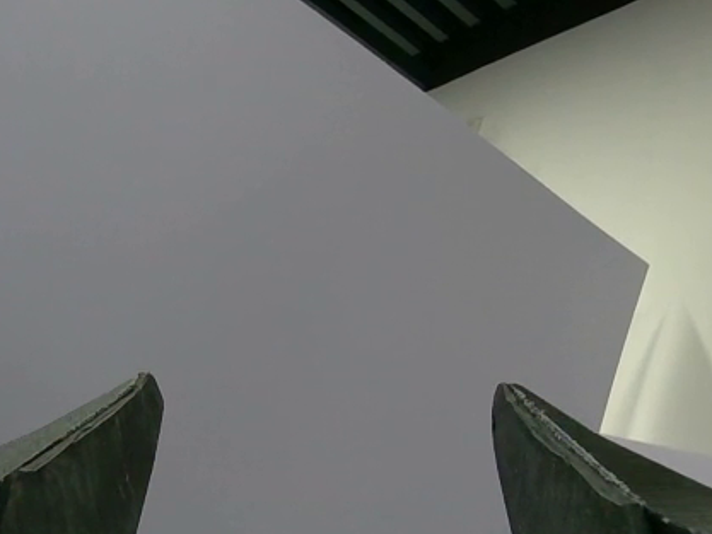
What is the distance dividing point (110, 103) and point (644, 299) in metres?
1.130

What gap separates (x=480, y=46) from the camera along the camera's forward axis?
240.3cm

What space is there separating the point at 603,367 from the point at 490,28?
1.546 metres

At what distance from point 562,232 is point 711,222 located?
1.402 ft

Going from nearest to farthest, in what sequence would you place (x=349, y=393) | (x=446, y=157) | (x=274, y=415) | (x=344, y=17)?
(x=274, y=415) → (x=349, y=393) → (x=446, y=157) → (x=344, y=17)

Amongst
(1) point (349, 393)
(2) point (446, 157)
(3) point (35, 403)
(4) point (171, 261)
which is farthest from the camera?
(2) point (446, 157)

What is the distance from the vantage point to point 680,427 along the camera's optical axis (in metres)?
1.213

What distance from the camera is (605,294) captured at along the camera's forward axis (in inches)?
47.93

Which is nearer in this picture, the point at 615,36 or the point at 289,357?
the point at 289,357

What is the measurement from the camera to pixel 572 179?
176.7 centimetres

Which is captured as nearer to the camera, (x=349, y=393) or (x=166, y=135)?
(x=166, y=135)

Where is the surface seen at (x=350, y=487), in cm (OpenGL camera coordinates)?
(-0.7, -30.1, -89.3)

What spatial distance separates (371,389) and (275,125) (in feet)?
1.238

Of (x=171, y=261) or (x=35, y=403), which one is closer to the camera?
(x=35, y=403)

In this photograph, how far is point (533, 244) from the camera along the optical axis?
3.677 feet

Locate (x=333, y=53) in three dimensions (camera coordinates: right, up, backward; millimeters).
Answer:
(-30, 288, -928)

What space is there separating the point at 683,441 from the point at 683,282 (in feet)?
1.100

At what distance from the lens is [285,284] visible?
86.5 centimetres

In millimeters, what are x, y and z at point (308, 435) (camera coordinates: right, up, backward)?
(-63, -223, -865)

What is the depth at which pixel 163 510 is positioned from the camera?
0.756 meters

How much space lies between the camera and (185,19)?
0.818m

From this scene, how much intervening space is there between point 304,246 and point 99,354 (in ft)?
0.953

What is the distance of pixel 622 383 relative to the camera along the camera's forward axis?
1355mm
